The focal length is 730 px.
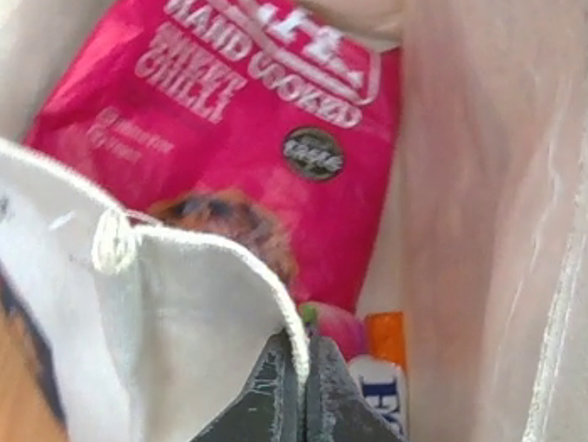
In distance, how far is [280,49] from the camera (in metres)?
0.314

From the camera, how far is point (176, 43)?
1.020 ft

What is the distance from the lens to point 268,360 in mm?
122

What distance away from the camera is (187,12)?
0.310 metres

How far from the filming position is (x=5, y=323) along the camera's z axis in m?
0.412

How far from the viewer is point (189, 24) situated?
1.020ft

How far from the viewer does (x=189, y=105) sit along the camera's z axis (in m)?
0.311
